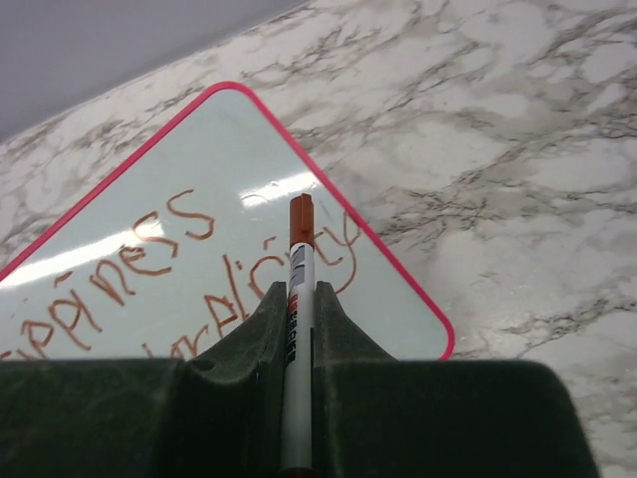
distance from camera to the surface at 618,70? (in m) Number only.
0.375
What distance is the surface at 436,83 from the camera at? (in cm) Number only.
43.8
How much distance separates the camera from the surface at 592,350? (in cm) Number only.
30.1
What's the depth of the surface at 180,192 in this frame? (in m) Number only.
0.296
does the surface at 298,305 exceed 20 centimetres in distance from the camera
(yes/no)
No.
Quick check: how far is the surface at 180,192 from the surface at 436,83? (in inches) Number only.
12.2
